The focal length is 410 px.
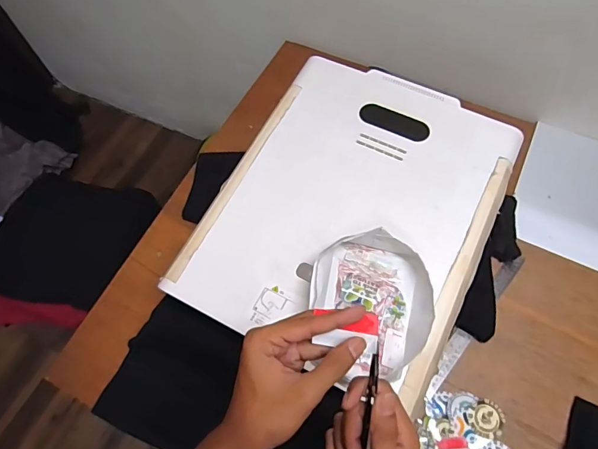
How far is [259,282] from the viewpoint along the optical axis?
60.4 cm

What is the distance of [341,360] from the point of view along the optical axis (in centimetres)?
33.3

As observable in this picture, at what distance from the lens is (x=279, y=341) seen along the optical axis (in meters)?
0.339

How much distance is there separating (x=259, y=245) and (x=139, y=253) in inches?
12.16

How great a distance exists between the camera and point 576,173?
82.4 cm

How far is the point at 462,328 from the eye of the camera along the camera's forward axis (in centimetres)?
72.1

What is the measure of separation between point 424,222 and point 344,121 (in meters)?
0.220

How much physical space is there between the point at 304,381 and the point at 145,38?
1.895 m

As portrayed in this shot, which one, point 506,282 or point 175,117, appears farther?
point 175,117

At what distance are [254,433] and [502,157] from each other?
57.4cm

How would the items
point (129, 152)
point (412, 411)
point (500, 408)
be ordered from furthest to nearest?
point (129, 152) → point (500, 408) → point (412, 411)

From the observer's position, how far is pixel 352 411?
14.13 inches

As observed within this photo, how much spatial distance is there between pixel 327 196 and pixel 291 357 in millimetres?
337

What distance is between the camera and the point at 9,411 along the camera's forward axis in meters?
1.459

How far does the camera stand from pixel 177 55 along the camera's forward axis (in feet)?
6.010

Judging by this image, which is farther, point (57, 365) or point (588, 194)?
point (588, 194)

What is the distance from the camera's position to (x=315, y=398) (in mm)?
323

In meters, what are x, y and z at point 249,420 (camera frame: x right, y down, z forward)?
(-0.038, 0.152, 0.320)

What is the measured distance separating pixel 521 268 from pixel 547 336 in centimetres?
12.3

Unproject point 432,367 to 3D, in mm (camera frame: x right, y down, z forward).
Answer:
(180, 192, 556)

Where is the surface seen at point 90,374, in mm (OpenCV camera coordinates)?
(-351, 253, 697)

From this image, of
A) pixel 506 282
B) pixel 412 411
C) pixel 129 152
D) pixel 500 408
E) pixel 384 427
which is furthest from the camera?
pixel 129 152

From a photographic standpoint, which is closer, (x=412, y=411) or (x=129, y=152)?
(x=412, y=411)
